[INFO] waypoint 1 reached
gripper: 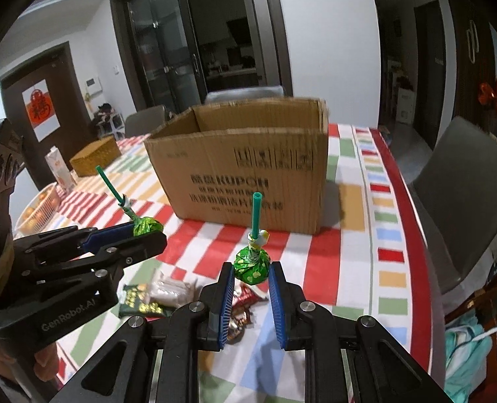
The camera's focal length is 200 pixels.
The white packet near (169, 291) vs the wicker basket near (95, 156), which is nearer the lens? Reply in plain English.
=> The white packet is closer to the camera.
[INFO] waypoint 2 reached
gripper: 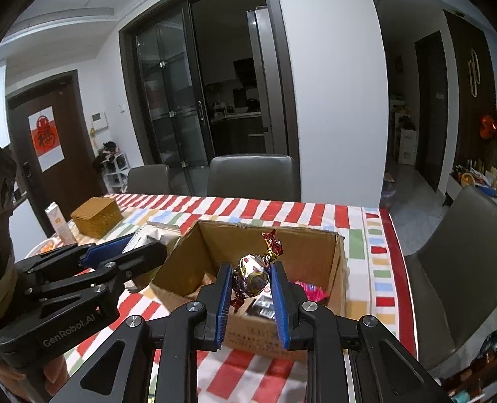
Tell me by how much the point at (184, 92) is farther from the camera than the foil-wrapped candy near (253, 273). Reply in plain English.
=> 137.8 cm farther.
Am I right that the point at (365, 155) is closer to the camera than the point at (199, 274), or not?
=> No.
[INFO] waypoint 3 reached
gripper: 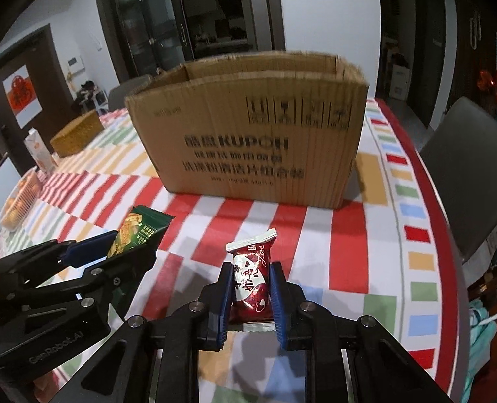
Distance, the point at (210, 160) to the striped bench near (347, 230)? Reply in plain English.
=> About 16.4 cm, straight-line.
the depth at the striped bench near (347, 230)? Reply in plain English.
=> 20.1 cm, roughly.
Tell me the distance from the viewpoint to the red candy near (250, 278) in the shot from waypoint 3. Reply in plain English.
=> About 10.3 cm.
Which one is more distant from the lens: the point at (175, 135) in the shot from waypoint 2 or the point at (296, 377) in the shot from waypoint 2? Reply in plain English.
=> The point at (175, 135) in the shot from waypoint 2 is farther.
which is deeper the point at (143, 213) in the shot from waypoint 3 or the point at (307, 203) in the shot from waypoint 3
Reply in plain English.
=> The point at (307, 203) in the shot from waypoint 3, by depth.
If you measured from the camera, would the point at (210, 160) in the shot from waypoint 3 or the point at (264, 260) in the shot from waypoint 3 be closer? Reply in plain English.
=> The point at (264, 260) in the shot from waypoint 3 is closer to the camera.
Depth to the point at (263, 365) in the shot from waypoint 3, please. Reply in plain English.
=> The depth is 12.6 cm.
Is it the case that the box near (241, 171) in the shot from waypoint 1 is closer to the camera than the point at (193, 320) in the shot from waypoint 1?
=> No.
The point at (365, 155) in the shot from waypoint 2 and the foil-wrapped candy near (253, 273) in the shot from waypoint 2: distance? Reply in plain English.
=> It comes to 130.4 cm.
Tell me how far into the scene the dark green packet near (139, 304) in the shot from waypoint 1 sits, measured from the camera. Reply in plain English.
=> About 20.6 cm from the camera.
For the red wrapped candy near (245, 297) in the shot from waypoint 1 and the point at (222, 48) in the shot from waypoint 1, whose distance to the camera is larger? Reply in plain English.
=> The more distant is the point at (222, 48) in the shot from waypoint 1.
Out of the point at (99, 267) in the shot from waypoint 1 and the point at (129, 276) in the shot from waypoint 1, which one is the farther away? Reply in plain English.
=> It's the point at (129, 276) in the shot from waypoint 1.
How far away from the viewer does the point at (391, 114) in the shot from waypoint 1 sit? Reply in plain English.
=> The point at (391, 114) in the shot from waypoint 1 sits about 260.5 cm away.
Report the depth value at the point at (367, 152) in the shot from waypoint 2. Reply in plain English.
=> I'd say 110.6 cm.
